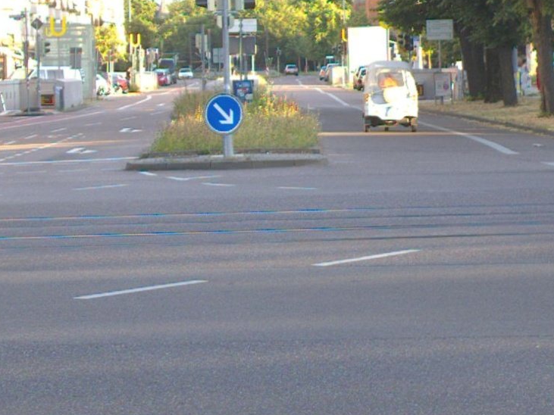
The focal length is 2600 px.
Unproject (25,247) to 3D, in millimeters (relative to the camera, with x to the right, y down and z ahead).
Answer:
(-2206, 346, 22813)

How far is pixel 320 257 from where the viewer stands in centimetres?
2075

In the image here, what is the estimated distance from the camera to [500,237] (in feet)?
73.6

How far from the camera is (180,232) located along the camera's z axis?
24.2 metres

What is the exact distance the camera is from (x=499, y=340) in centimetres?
1502

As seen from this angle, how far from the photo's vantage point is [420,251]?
68.5 ft

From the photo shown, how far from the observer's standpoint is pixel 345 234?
76.7 feet

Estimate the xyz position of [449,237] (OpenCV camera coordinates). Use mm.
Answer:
(1510, 257, 22684)

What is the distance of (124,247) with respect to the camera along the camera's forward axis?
2239 centimetres

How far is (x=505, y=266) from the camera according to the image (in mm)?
19718

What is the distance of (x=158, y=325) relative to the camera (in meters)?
15.9

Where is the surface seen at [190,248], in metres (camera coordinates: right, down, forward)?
(-0.74, 0.34, 22.21)
